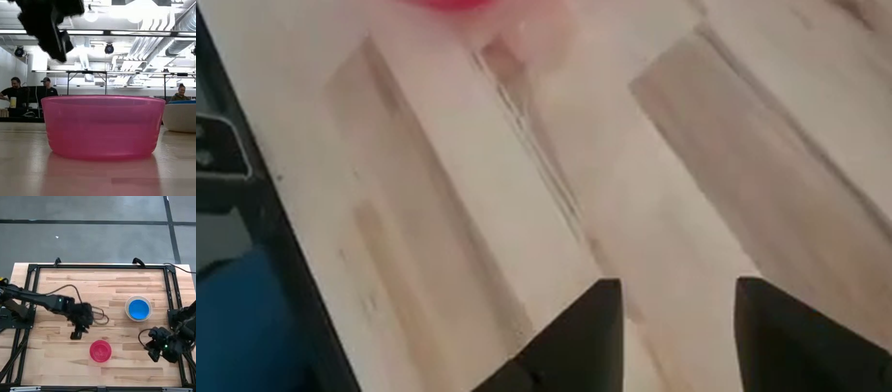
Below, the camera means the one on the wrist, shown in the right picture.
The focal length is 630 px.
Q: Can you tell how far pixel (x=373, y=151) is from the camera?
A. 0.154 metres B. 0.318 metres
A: B
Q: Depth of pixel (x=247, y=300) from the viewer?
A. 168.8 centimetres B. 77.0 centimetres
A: B
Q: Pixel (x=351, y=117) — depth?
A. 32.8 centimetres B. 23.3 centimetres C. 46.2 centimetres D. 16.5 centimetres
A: A
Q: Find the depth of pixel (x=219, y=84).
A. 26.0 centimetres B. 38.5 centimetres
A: B
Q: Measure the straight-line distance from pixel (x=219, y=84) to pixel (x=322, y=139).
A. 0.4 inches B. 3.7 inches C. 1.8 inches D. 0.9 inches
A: B
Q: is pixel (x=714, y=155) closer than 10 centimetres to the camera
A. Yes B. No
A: B
